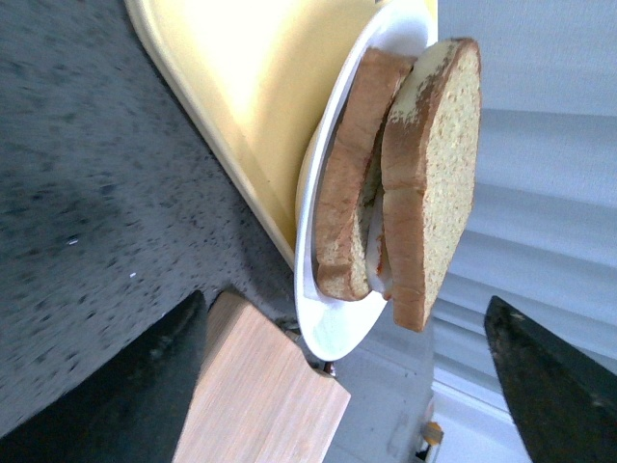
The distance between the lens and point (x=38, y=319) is 4.2 inches.
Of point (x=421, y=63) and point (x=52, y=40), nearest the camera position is point (x=52, y=40).
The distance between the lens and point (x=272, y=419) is 8.6 inches.
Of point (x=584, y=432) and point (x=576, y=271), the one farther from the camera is point (x=576, y=271).
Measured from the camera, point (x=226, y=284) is 6.8 inches away.
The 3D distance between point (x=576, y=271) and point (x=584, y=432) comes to 21.0 inches.
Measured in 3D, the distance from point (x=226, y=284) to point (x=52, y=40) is 4.3 inches.
